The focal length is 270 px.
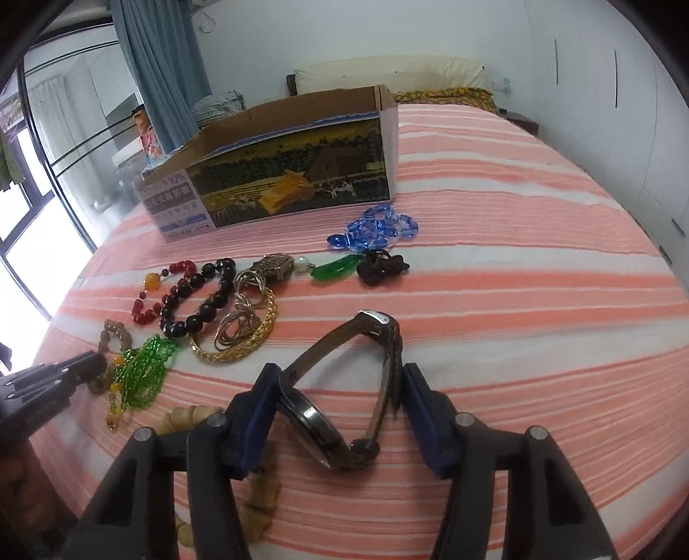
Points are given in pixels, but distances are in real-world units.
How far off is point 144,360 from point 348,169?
219 millimetres

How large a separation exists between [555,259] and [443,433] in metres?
0.17

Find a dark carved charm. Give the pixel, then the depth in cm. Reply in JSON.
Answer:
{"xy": [381, 266], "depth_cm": 16.5}

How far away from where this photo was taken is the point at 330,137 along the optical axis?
18.4cm

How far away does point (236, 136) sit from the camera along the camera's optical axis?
34.3cm

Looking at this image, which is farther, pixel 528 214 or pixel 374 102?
pixel 374 102

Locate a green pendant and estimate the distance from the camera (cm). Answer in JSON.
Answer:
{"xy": [334, 268], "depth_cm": 17.7}

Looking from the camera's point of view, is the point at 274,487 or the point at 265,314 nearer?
the point at 274,487

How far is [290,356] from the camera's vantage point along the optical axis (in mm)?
143

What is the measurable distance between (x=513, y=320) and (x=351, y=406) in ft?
0.34

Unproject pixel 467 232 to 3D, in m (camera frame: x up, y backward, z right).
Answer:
(0.050, -0.185, 0.099)

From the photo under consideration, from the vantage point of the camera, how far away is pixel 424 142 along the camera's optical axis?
0.33 m

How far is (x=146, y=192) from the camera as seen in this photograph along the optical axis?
0.22 meters

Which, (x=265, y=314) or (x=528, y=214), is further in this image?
(x=528, y=214)

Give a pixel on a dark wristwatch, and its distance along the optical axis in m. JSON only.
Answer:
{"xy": [345, 387], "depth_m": 0.126}

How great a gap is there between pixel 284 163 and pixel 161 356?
0.595ft

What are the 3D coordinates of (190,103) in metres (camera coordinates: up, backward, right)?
(1.758, -1.620, -1.357)

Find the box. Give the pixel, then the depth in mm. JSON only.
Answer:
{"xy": [276, 171], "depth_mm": 209}

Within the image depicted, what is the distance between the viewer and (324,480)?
0.10m

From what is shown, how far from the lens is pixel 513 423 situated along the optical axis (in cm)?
9.4

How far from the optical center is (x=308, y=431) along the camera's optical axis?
0.282 ft
